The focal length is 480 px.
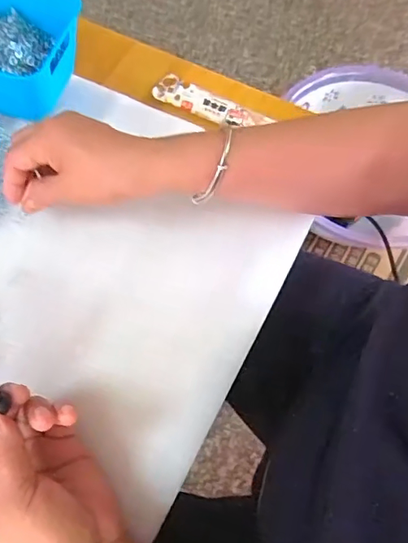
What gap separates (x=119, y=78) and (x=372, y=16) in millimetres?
1035

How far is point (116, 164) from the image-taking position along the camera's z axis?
1.133 ft

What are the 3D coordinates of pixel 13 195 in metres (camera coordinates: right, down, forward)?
(-0.154, -0.061, 0.378)

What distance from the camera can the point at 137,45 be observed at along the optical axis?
0.51 meters

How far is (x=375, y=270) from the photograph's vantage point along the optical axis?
0.77 meters

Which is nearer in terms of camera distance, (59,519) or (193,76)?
(59,519)

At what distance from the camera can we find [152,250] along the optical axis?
40.0cm

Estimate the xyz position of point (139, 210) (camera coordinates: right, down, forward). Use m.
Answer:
(-0.055, -0.050, 0.400)

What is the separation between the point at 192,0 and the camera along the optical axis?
1.27m

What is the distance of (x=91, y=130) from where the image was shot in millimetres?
350

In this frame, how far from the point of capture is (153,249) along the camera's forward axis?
0.40 m

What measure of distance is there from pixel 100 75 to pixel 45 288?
266 mm

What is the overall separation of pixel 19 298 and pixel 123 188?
0.405ft

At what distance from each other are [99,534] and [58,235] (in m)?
0.23

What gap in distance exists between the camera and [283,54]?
1225mm

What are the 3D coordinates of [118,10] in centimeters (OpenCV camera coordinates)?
(-22.5, -66.5, 124.9)

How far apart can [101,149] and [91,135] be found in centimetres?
1.5

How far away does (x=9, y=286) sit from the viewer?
378 millimetres

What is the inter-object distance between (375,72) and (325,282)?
1.502 ft
